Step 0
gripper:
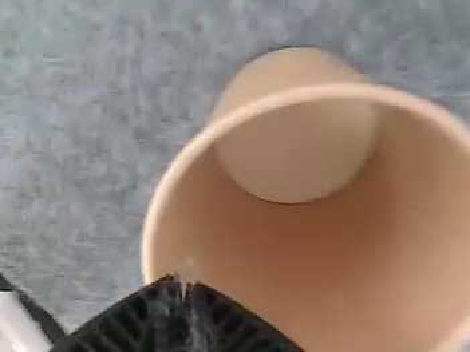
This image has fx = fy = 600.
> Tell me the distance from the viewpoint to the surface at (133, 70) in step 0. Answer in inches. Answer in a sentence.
Seen from the camera, the surface at (133, 70) in step 0 lies at a depth of 7.6 in.
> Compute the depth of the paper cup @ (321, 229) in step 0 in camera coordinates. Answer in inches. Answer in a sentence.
The distance between the lens and the paper cup @ (321, 229) in step 0 is 7.8 in.
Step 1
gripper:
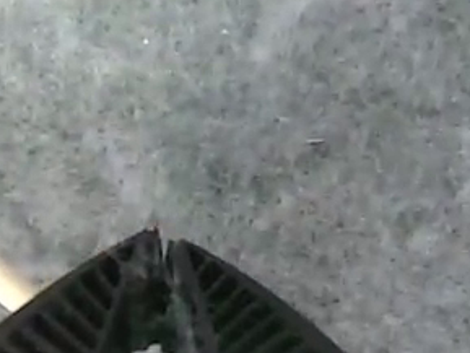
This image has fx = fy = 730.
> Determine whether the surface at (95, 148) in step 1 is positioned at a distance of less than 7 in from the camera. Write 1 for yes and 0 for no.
1
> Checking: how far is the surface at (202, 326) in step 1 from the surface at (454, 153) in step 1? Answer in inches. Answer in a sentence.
The surface at (202, 326) in step 1 and the surface at (454, 153) in step 1 sit about 2.6 in from each other.
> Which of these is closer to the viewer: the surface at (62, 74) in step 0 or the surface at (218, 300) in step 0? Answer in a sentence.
Between the surface at (62, 74) in step 0 and the surface at (218, 300) in step 0, the one more in the foreground is the surface at (218, 300) in step 0.
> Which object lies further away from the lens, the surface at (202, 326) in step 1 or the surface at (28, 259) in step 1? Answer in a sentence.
Of the surface at (202, 326) in step 1 and the surface at (28, 259) in step 1, the one sitting further away is the surface at (28, 259) in step 1.
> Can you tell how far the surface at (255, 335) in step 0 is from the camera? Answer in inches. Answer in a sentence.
Along the camera's viewing axis, the surface at (255, 335) in step 0 is 4.4 in out.
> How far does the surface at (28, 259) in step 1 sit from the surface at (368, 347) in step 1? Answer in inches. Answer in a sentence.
The straight-line distance between the surface at (368, 347) in step 1 and the surface at (28, 259) in step 1 is 2.7 in.
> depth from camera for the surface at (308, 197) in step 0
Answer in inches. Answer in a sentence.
The picture puts the surface at (308, 197) in step 0 at a depth of 8.1 in.
